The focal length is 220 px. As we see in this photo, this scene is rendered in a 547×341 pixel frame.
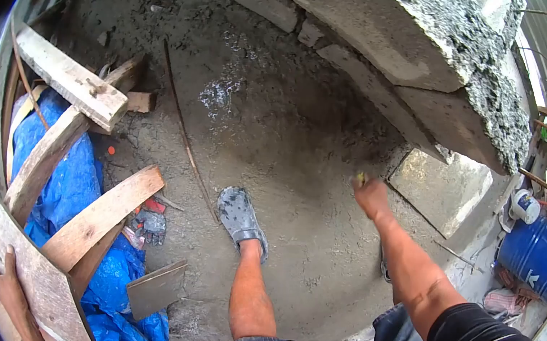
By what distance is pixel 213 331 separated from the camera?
1091mm

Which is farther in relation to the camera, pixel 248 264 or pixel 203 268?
pixel 203 268

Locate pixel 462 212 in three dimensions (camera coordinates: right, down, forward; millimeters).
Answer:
(949, 205, 808)

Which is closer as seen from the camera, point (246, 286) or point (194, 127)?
point (246, 286)

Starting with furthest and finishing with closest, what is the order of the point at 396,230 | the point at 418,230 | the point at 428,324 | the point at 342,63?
the point at 418,230
the point at 342,63
the point at 396,230
the point at 428,324

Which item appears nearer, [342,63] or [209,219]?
[342,63]

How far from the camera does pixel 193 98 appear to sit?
57.4cm

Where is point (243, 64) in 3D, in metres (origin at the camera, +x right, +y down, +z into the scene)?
(-0.089, -0.287, 0.548)

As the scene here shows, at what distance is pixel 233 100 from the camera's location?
583 mm

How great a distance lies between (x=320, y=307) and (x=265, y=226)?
651 millimetres

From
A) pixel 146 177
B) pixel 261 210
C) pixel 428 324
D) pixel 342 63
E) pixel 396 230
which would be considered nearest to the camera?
pixel 428 324

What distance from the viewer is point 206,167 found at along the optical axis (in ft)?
2.144

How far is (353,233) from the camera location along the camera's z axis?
0.798 meters

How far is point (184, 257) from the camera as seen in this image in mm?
790

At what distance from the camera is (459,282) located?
1.089 metres

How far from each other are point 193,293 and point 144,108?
830mm

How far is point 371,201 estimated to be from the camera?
0.452 metres

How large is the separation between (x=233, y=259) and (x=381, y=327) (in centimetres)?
58.5

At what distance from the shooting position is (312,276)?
34.69 inches

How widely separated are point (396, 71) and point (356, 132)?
0.358 m

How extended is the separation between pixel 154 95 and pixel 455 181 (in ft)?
3.863

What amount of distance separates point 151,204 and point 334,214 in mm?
646

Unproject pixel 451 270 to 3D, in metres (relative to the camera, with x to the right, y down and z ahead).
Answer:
(1.203, 0.687, 1.036)
